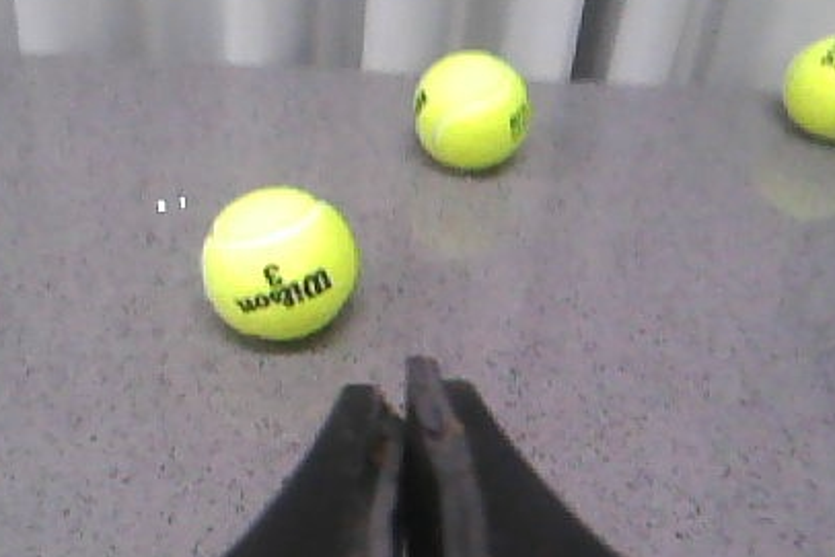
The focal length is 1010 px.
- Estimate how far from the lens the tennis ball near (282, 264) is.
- around 41.5 centimeters
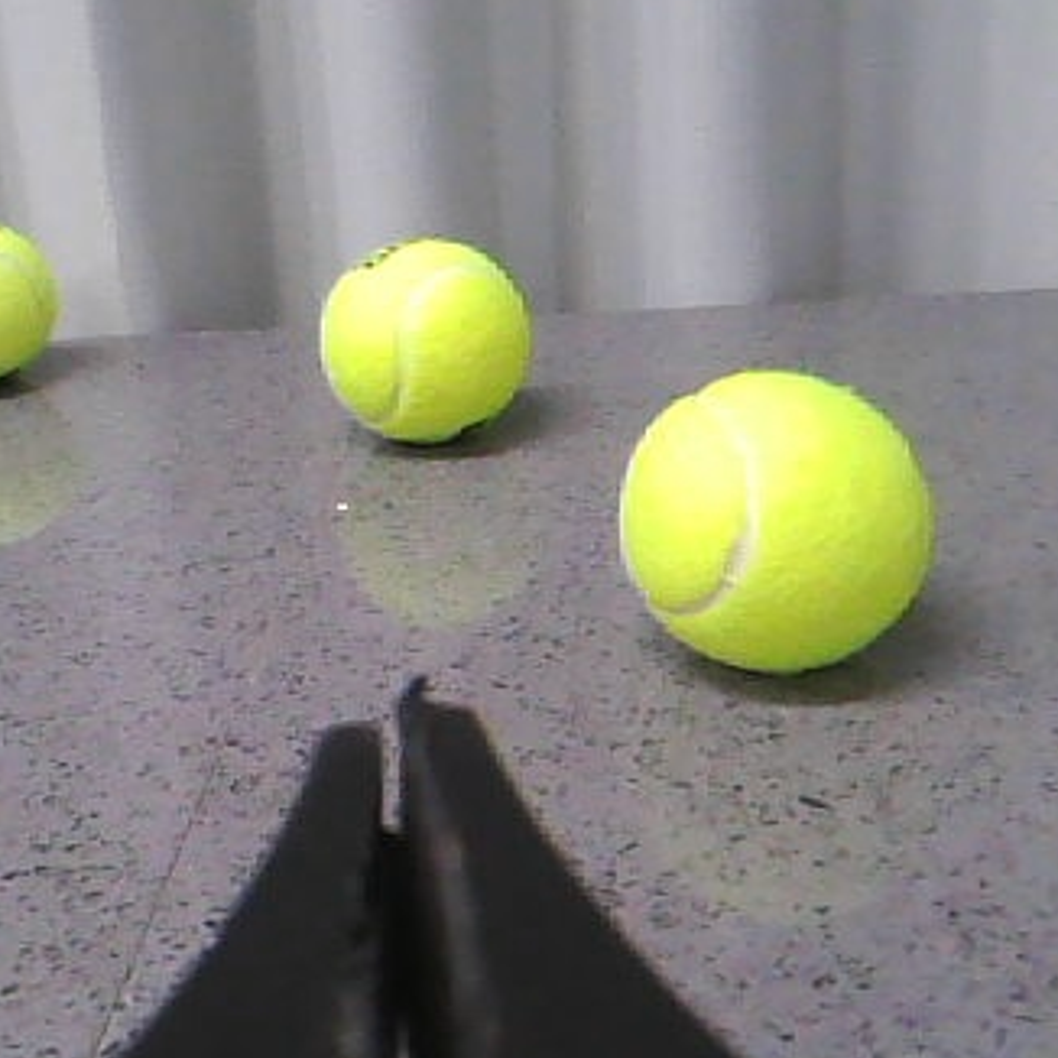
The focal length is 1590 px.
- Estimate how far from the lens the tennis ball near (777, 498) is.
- around 33.4 centimeters
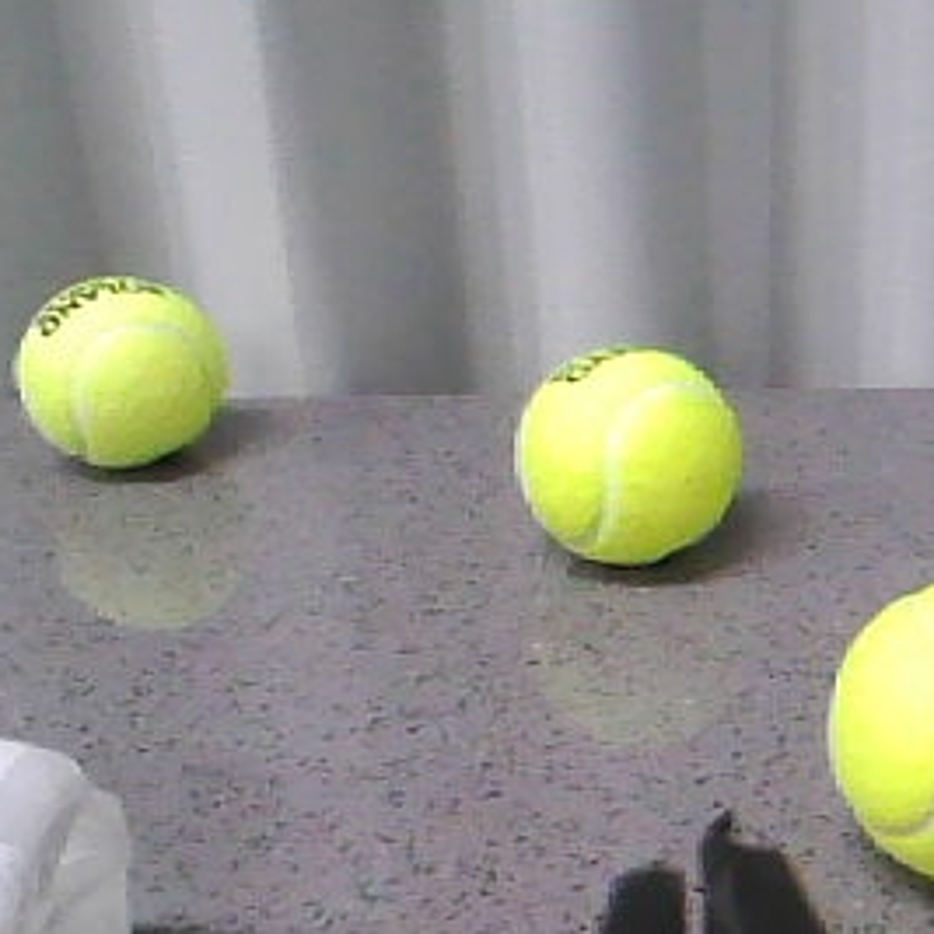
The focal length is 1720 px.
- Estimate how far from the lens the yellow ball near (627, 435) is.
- around 50.2 centimeters
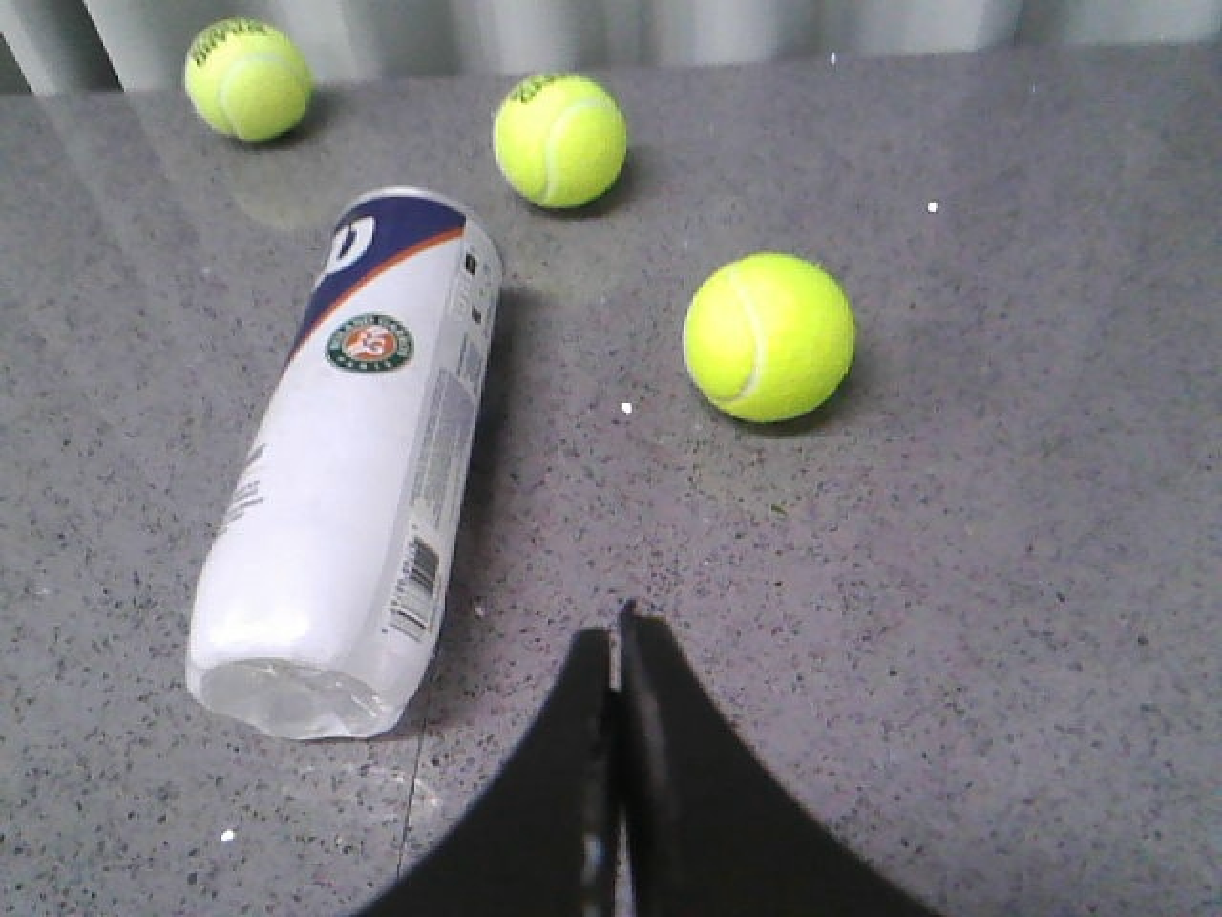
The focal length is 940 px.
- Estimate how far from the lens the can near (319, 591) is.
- around 26.9 centimeters
